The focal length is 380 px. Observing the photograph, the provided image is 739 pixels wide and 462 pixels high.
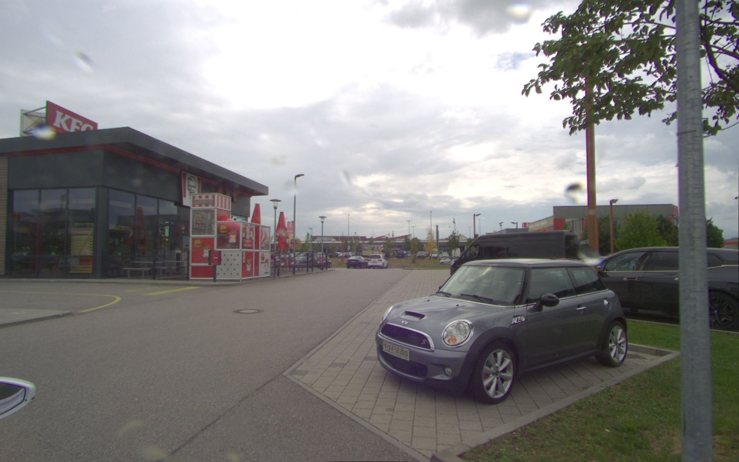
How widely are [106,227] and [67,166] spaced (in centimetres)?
338

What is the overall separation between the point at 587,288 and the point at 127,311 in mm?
9559

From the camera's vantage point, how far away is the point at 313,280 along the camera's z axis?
19351 millimetres

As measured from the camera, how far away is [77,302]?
33.2 feet

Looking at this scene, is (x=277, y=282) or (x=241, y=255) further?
(x=277, y=282)

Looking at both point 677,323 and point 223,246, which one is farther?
point 223,246

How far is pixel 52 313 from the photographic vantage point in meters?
8.06

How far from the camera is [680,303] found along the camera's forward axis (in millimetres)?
8031

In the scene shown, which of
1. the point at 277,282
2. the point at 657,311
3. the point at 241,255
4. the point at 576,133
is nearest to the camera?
the point at 576,133

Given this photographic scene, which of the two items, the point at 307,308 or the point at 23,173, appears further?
the point at 23,173

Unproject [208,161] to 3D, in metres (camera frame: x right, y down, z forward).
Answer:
(-9.70, -4.42, 22.72)

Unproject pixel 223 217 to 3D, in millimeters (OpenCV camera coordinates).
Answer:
(-6622, -888, 17063)

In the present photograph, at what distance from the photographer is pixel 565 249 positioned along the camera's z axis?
671 inches

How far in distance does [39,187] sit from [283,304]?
50.9ft

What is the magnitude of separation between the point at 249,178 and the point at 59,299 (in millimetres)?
18104

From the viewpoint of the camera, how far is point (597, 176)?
8.25 metres

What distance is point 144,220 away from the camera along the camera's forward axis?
2490 centimetres

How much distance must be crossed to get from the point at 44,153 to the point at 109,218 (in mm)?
4384

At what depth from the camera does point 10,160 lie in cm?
1809

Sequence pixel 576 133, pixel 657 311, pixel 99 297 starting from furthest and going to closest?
pixel 99 297 > pixel 657 311 > pixel 576 133

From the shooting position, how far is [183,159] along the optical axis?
20.3m

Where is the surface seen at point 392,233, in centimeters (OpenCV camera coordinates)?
(303, -64, 5142)

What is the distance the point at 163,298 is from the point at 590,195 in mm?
11721
